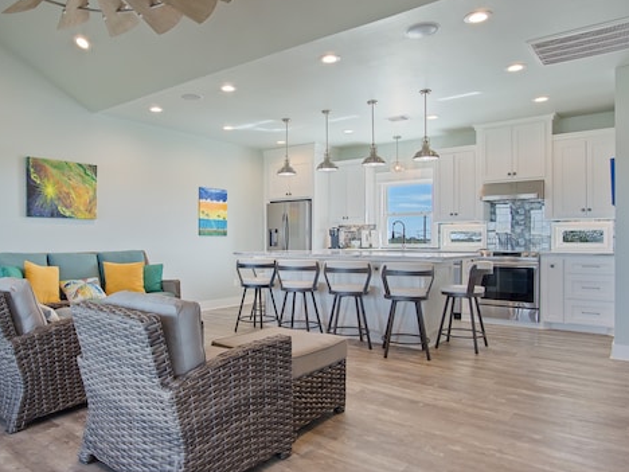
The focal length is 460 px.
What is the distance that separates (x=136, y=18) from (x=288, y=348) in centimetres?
241

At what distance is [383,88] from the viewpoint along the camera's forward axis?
4924 millimetres

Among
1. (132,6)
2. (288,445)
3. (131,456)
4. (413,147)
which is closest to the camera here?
(131,456)

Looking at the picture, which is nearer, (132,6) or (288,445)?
(288,445)

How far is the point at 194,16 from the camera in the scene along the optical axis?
109 inches

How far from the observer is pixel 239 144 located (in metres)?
7.65

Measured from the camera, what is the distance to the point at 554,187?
611 centimetres

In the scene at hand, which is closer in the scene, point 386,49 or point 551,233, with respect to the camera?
point 386,49

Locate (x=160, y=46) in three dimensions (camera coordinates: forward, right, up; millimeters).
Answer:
(4262, -1454, 1781)

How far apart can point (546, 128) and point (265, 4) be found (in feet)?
13.7

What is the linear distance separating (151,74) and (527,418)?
4.46 meters

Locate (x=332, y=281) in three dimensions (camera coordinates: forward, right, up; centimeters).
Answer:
(537, 20, -54)

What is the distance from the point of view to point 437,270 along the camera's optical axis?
4871 millimetres

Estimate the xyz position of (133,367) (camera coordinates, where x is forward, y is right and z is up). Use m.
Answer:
(1.80, -0.75, -0.54)

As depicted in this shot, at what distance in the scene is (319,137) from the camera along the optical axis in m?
7.28

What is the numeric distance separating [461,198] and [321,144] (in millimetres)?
2379

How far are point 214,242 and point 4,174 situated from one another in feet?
10.5

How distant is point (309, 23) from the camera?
364 centimetres

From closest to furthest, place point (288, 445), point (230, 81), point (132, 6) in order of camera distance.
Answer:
1. point (288, 445)
2. point (132, 6)
3. point (230, 81)

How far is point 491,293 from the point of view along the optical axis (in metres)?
6.21

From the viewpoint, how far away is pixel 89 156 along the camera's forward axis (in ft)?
18.4

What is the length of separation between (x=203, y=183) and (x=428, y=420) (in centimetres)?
532

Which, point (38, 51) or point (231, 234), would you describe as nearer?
point (38, 51)
